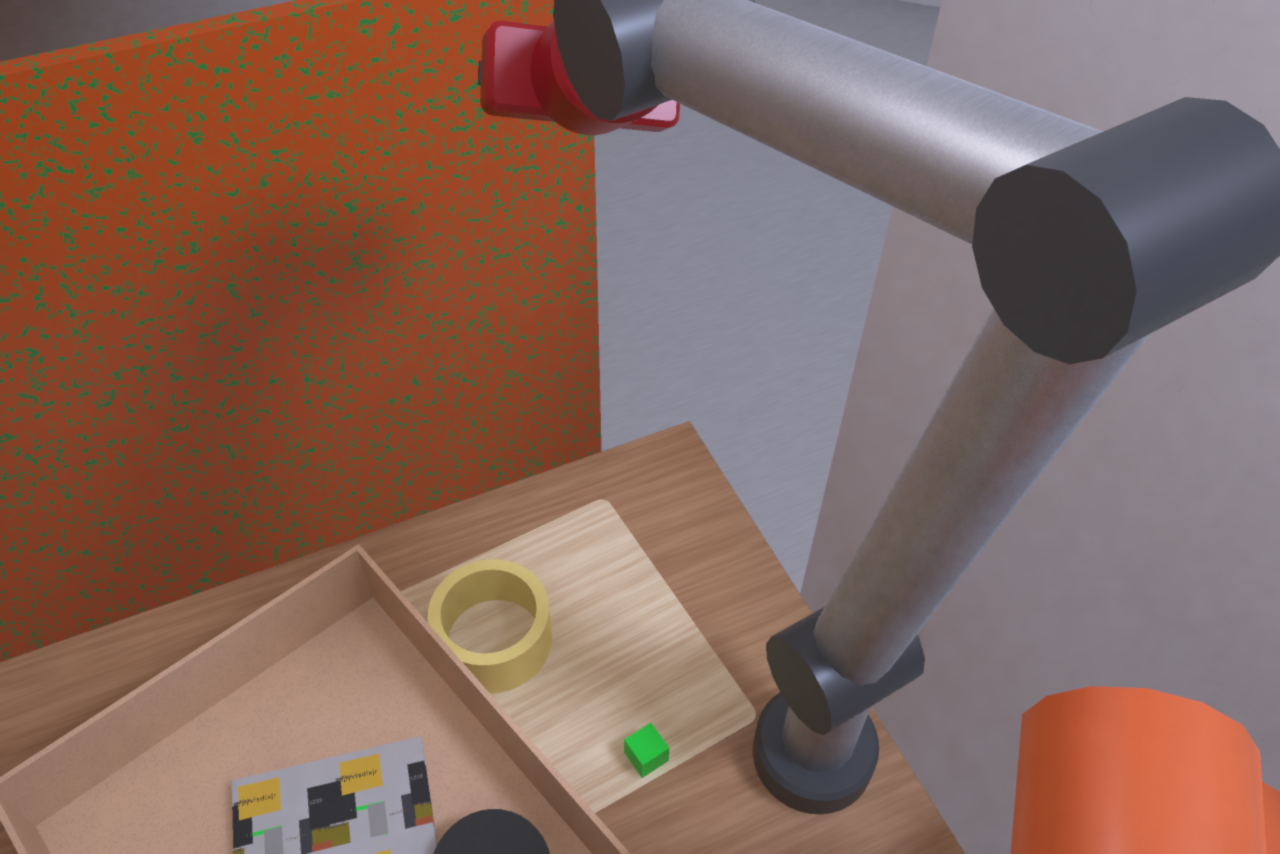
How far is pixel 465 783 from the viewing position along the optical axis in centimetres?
83.0

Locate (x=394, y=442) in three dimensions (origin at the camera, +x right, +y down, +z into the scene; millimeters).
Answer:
(-288, 18, 1287)

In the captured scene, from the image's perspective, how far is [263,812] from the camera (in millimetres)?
805

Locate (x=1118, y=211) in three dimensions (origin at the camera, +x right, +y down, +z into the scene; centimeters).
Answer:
(14.8, -6.7, 34.0)

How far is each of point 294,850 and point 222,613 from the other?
0.740 feet

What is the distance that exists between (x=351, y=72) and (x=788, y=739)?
0.648 meters

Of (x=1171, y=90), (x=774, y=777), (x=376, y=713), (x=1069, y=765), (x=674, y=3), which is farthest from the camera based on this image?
(x=376, y=713)

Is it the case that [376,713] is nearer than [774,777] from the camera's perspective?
No

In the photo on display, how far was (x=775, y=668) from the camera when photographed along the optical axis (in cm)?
73.6

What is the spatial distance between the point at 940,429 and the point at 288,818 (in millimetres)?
577

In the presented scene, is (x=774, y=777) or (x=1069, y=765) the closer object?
(x=1069, y=765)

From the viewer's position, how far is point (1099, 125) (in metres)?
0.726

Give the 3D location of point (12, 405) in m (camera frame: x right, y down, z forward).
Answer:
(-0.585, -0.020, 1.024)

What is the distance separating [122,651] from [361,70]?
0.522 m

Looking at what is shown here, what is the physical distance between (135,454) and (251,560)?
24.4cm

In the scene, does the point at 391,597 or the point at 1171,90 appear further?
the point at 391,597

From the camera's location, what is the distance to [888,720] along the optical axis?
135.5cm

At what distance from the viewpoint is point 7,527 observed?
3.701 ft

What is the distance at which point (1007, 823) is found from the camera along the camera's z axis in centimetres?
115.5

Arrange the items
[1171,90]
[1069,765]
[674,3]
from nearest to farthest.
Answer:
1. [1069,765]
2. [674,3]
3. [1171,90]

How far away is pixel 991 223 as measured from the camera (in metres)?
0.385

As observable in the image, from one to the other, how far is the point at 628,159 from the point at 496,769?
6.220 feet

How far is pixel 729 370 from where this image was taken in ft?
6.897
